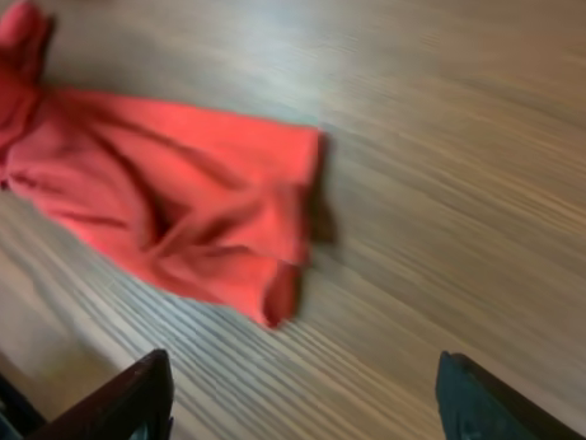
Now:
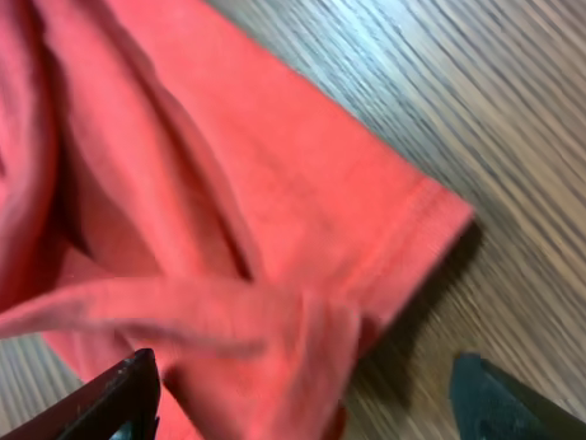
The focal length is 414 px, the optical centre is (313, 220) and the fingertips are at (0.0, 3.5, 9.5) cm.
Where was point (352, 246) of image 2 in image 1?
[283, 166]
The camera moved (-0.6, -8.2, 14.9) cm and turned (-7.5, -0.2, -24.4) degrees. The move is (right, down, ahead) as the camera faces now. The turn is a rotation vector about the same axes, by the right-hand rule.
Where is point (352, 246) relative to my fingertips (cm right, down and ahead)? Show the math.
In image 1: (283, 166)
Lens distortion: small
Without the rotation = (283, 166) rotated by (7.5, 0.2, 24.4) degrees = (321, 104)
Shift in y = 104 - 246 = -142 px
Pixels from centre = 104 - 220 = -116 px
Depth = (focal length × move down - pixels from centre × move ahead) / shift = (414 × (-8.2) - (-116) × 14.9) / (-142) = (-3394.8 - (-1728.4)) / (-142) = -1666.4 / (-142) = 11.7 cm
Right of the camera = (x - centre x) × depth / focal length = (352 - 313) × 11.7 / 414 = 1.1 cm
Down from the camera = (y - centre y) × depth / focal length = (246 - 220) × 11.7 / 414 = 0.7 cm
From the fingertips = (right, down, depth) - fingertips = (1.1, 0.7, 11.7) - (0.0, 3.5, 9.5) = (1.1, -2.8, 2.2) cm
Between the fingers? no
